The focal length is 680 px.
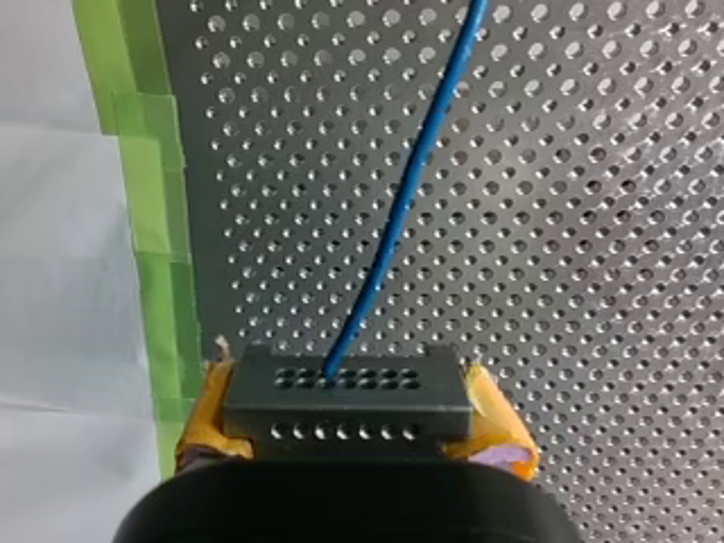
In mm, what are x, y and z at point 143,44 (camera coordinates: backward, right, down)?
(-401, -128, -133)

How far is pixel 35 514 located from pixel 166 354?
24.9 cm

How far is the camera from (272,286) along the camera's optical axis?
0.472 m

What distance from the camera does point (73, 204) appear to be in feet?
1.499

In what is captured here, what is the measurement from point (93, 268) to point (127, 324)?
0.162 ft

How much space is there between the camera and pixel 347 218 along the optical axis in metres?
0.444

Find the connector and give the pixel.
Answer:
(347,394)

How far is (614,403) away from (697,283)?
0.106 m

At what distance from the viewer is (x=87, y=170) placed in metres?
0.443

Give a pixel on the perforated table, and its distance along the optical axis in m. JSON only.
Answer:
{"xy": [648, 227], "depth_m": 0.433}

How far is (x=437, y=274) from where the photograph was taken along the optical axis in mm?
459

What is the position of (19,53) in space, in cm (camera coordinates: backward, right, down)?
(-41.0, -20.7, -13.2)

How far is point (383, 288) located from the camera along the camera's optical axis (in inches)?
18.49

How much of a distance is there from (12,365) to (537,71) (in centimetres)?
44.9

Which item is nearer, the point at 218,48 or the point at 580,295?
the point at 218,48

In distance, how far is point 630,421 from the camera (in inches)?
19.92

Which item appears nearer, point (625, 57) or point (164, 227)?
point (625, 57)

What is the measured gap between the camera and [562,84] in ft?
1.302

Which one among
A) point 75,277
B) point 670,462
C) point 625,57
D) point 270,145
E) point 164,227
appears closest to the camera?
point 625,57

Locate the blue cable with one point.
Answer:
[410, 179]
